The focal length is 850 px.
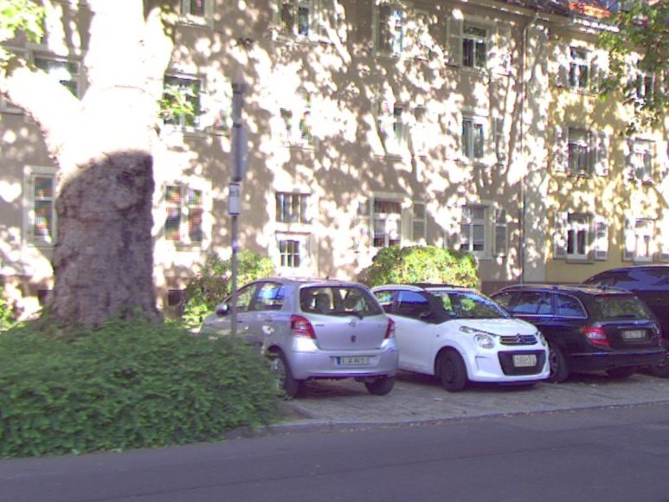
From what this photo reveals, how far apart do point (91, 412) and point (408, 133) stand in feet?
65.3

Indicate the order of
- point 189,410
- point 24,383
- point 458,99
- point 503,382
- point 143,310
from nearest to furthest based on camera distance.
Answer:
point 24,383 → point 189,410 → point 143,310 → point 503,382 → point 458,99

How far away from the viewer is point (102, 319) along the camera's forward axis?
9.72 m

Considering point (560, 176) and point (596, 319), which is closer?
point (596, 319)

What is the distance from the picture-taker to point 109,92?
32.7 feet

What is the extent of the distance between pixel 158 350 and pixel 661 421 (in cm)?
556

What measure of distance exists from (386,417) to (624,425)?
2543 mm

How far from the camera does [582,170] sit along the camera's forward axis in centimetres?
3077

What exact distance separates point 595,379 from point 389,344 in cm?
361

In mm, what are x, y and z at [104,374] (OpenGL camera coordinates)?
(-2306, -1189, -8524)

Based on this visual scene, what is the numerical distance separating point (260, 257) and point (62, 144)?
10630 millimetres

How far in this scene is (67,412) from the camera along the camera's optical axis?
781 centimetres

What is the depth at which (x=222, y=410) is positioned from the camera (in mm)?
8440

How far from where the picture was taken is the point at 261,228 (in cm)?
2402

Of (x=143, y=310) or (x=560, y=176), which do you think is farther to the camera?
(x=560, y=176)

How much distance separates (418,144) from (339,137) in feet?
9.45

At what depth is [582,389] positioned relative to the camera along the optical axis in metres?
11.7

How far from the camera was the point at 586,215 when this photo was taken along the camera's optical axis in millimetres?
30967

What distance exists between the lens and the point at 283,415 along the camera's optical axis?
890cm

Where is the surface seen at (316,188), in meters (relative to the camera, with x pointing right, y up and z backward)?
(-0.52, 1.77, -25.01)

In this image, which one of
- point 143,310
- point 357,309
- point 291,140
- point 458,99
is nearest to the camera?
point 143,310

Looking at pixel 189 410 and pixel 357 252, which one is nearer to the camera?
pixel 189 410

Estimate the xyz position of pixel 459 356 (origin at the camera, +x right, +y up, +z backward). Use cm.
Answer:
(171, -138, -1159)
